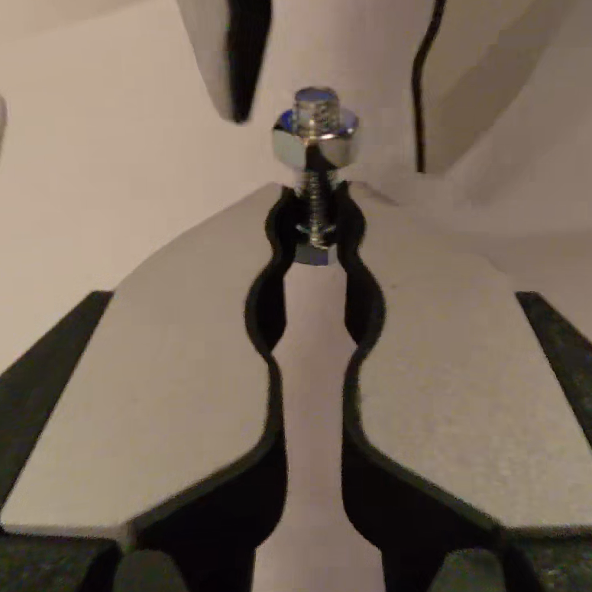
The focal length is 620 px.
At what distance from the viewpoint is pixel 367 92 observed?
0.635 feet

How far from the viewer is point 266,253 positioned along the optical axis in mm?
105

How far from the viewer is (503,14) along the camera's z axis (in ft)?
0.29

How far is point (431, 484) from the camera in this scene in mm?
69

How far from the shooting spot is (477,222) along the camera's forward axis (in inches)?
6.50

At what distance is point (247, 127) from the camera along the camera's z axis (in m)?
0.23

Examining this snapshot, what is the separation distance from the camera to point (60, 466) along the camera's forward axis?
73 millimetres

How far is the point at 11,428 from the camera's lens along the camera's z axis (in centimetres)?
7.7

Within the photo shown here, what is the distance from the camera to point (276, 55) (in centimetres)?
22.2
